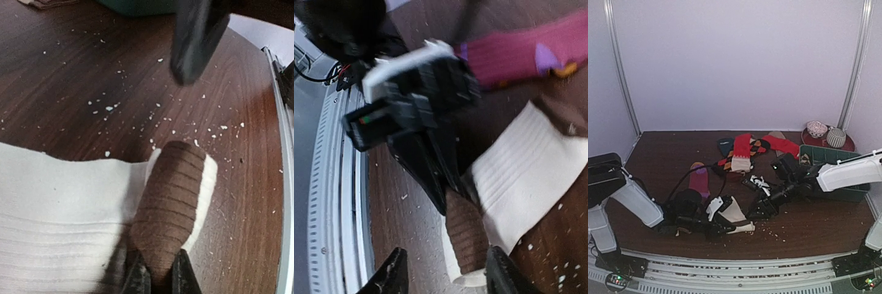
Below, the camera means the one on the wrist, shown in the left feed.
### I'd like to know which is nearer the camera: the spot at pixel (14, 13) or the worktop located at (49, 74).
The worktop located at (49, 74).

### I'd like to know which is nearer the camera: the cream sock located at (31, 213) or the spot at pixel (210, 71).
The cream sock located at (31, 213).

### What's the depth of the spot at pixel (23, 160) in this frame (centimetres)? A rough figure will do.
Around 10 cm.

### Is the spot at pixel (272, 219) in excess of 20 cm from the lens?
No.

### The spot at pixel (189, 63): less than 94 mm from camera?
Yes.

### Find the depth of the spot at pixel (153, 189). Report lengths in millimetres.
Around 96 mm.

